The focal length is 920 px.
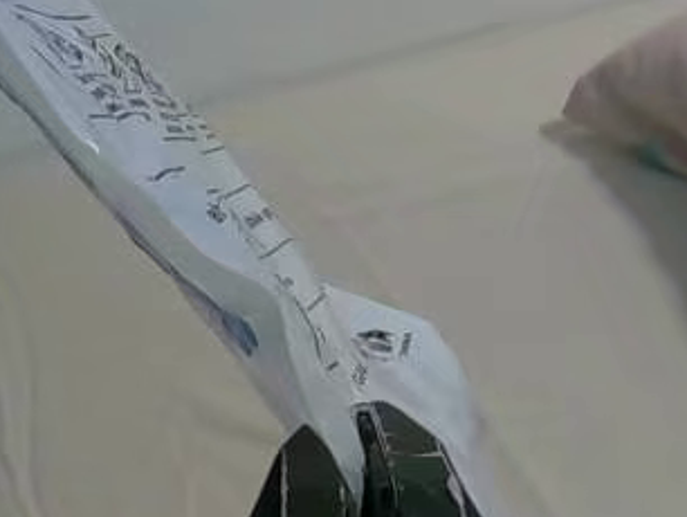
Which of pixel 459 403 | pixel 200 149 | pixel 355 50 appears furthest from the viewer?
pixel 355 50

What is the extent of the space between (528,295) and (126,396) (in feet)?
0.839

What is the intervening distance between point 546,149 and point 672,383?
261 millimetres

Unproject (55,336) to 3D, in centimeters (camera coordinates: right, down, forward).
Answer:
(-19.6, 5.2, 60.9)

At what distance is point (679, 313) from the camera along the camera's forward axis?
0.539 meters

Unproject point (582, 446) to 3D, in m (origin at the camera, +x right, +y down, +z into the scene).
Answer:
(0.123, 0.097, 0.472)

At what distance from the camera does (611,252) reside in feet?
1.944

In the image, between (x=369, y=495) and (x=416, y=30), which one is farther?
(x=416, y=30)

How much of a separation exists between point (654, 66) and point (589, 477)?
0.283 metres

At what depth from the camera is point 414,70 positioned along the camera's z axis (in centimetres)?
85.0

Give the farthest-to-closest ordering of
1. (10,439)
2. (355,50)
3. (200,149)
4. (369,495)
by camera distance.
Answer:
(355,50), (10,439), (200,149), (369,495)

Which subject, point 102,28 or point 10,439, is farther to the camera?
point 10,439

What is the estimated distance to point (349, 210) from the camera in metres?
0.686

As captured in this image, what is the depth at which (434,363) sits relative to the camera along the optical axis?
0.190 m

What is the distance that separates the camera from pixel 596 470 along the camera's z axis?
0.458 m

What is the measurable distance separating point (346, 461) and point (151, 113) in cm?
6.3

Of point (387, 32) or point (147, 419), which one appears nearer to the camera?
point (147, 419)

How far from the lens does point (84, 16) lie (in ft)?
0.462

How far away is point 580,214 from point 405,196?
12.8cm

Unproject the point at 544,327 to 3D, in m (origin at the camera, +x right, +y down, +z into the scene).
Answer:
(0.118, 0.041, 0.548)

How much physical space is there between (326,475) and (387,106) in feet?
2.430

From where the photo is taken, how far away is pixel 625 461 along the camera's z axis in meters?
0.461

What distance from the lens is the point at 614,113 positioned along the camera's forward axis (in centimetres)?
65.3
